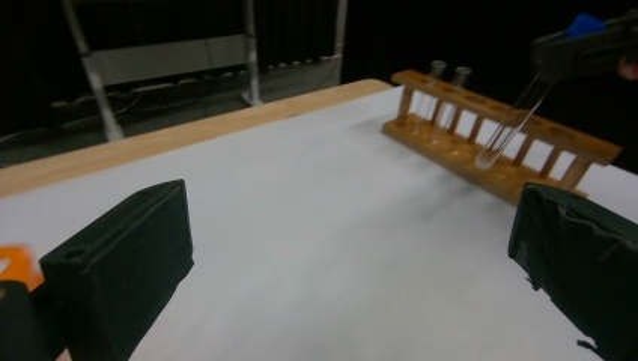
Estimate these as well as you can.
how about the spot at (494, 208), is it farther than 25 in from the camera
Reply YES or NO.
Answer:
NO.
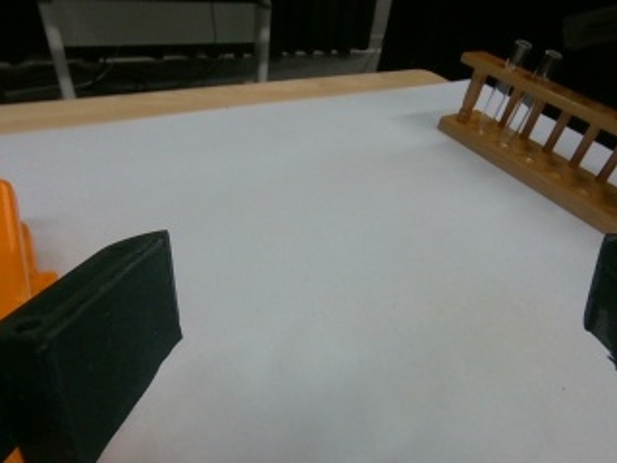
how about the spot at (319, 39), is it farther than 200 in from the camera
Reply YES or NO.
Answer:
NO.
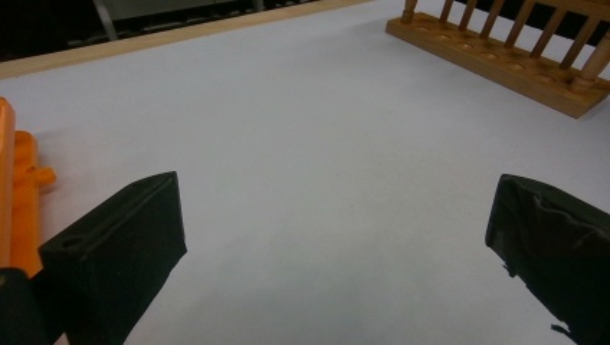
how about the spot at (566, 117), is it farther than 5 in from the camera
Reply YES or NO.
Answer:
YES.
